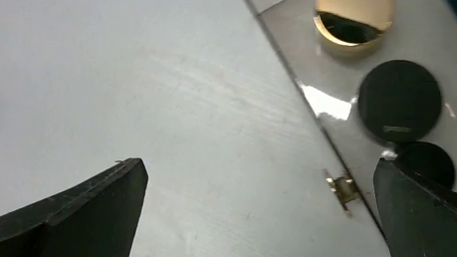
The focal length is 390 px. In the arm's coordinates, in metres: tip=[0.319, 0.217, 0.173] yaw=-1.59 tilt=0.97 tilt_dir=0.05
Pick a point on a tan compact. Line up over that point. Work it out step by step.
Tan compact: pixel (353, 7)
Spot straight below the gripper: (281, 161)
Offset right in the picture ~ 0.056 m
Offset up in the picture ~ 0.108 m
Picture right, in the arm's axes = (cos(yaw), sin(yaw)) = (cos(-1.59), sin(-1.59)) = (-0.019, -1.000)
Picture up, in the arm's axes = (-sin(yaw), cos(yaw)) = (1.000, -0.019)
Move = offset right * picture right + offset up * picture up = 0.056 * (-0.019, -1.000) + 0.108 * (1.000, -0.019) = (0.107, -0.058) m
New position = tip + move = (0.319, 0.217) + (0.107, -0.058) = (0.426, 0.159) m
Length of the move = sqrt(0.107**2 + (-0.058)**2) = 0.122 m
Lined up before moving (within 0.02 m)? 0.122 >= 0.02, so no
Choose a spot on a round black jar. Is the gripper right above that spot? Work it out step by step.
Round black jar: pixel (399, 100)
Spot straight below the gripper: (281, 161)
Offset right in the picture ~ 0.089 m
Offset up in the picture ~ 0.044 m
Picture right, in the arm's axes = (cos(yaw), sin(yaw)) = (cos(-1.59), sin(-1.59)) = (-0.019, -1.000)
Picture up, in the arm's axes = (-sin(yaw), cos(yaw)) = (1.000, -0.019)
Move = offset right * picture right + offset up * picture up = 0.089 * (-0.019, -1.000) + 0.044 * (1.000, -0.019) = (0.042, -0.090) m
New position = tip + move = (0.319, 0.217) + (0.042, -0.090) = (0.361, 0.127) m
Length of the move = sqrt(0.042**2 + (-0.090)**2) = 0.099 m
Lined up (within 0.02 m)? 0.099 >= 0.02, so no
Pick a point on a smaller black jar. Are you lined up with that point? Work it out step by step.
Smaller black jar: pixel (428, 161)
Spot straight below the gripper: (281, 161)
Offset right in the picture ~ 0.107 m
Offset up in the picture ~ -0.001 m
Picture right, in the arm's axes = (cos(yaw), sin(yaw)) = (cos(-1.59), sin(-1.59)) = (-0.019, -1.000)
Picture up, in the arm's axes = (-sin(yaw), cos(yaw)) = (1.000, -0.019)
Move = offset right * picture right + offset up * picture up = 0.107 * (-0.019, -1.000) + (-0.001) * (1.000, -0.019) = (-0.003, -0.107) m
New position = tip + move = (0.319, 0.217) + (-0.003, -0.107) = (0.316, 0.110) m
Length of the move = sqrt((-0.003)**2 + (-0.107)**2) = 0.107 m
Lined up (within 0.02 m)? 0.107 >= 0.02, so no
